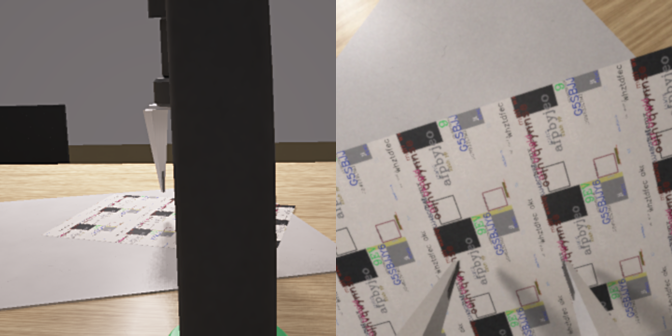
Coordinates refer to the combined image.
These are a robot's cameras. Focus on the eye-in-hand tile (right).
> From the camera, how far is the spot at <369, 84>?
Seen from the camera, the spot at <369, 84> lies at a depth of 0.191 metres.
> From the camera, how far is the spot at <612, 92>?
Seen from the camera, the spot at <612, 92> lies at a depth of 0.189 metres.
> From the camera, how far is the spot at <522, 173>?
Seen from the camera, the spot at <522, 173> lies at a depth of 0.201 metres.
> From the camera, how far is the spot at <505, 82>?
Seen from the camera, the spot at <505, 82> lies at a depth of 0.189 metres.
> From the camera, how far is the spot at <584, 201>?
Seen from the camera, the spot at <584, 201> lies at a depth of 0.204 metres.
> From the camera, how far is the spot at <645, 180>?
Seen from the camera, the spot at <645, 180> lies at a depth of 0.200 metres.
